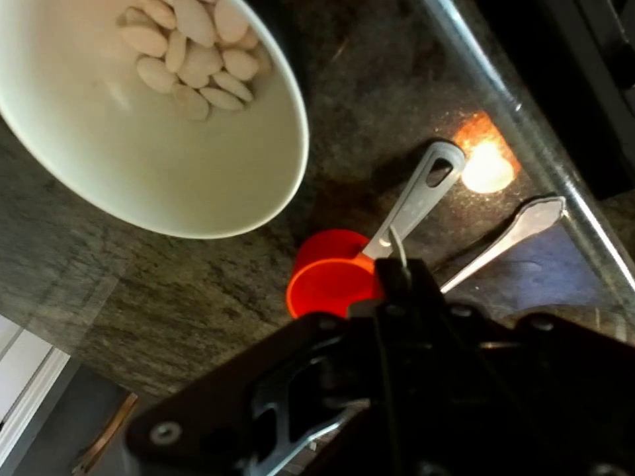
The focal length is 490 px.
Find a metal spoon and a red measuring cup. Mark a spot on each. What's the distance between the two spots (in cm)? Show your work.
Metal spoon: at (542, 212), depth: about 23.0 cm
Red measuring cup: at (333, 278), depth: about 28.6 cm
Gap across the image: about 10.2 cm
Depth gap = 28.6 - 23.0 = 5.6 cm
Total distance = sqrt(gap across the image^2 + depth gap^2) = sqrt(10.2^2 + 5.6^2) = 11.6 cm
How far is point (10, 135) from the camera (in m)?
0.280
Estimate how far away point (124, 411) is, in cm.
176.3
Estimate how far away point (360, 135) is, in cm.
22.5
